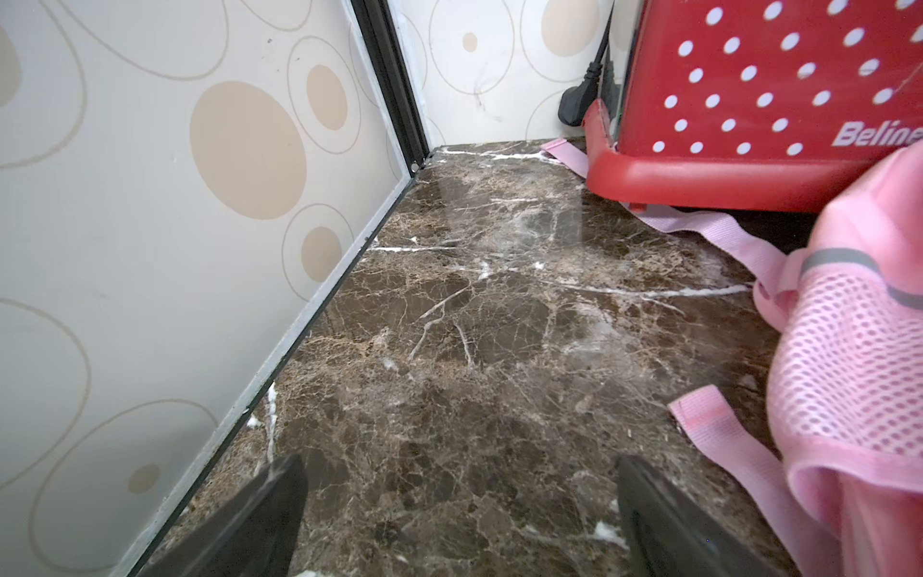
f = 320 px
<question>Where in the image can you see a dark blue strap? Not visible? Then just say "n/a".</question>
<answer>n/a</answer>
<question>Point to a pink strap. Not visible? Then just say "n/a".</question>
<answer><714, 234></answer>
